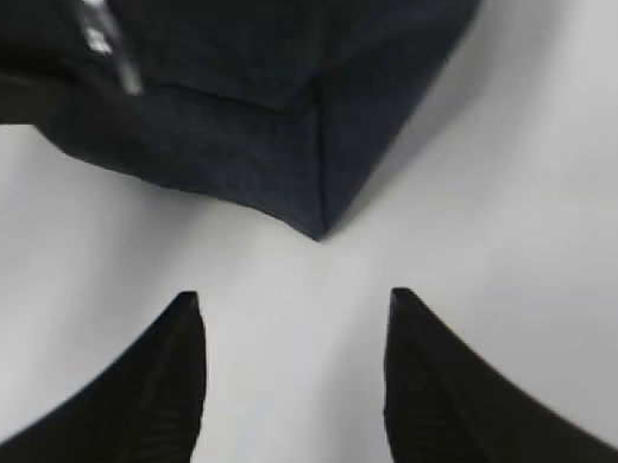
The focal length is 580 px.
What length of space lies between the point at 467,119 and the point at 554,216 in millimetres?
54

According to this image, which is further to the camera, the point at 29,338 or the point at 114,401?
the point at 29,338

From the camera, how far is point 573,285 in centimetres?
23.1

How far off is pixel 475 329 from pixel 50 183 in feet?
0.621

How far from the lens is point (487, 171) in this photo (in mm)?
245

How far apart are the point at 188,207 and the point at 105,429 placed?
0.182m

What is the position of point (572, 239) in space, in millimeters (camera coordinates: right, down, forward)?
(104, 3, 236)

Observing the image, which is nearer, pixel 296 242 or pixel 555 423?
pixel 555 423

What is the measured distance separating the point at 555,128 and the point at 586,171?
0.072ft

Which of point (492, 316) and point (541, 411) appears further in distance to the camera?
point (492, 316)

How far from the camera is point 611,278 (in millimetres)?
231

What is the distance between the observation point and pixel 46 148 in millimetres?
259

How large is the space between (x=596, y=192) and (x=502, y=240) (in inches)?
1.70

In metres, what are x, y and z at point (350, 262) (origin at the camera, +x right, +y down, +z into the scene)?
(0.017, 0.013, 0.239)

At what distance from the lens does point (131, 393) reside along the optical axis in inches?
3.17

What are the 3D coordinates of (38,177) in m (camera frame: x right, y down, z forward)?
(-0.119, -0.024, 0.256)

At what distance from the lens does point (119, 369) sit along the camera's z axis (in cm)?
8.7

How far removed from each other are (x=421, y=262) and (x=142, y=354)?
16.2 centimetres

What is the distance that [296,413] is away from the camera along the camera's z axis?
0.225 meters

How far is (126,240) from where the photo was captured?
247 millimetres

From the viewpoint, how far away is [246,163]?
0.187 metres
